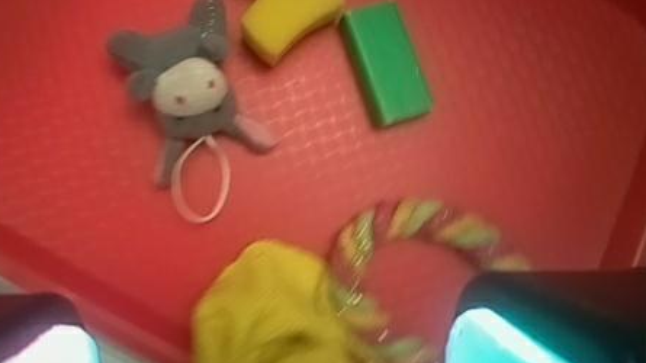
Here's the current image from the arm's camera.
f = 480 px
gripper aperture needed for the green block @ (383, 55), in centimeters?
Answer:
3.1
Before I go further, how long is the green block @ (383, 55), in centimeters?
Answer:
6.0
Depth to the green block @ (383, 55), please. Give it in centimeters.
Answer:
24.0
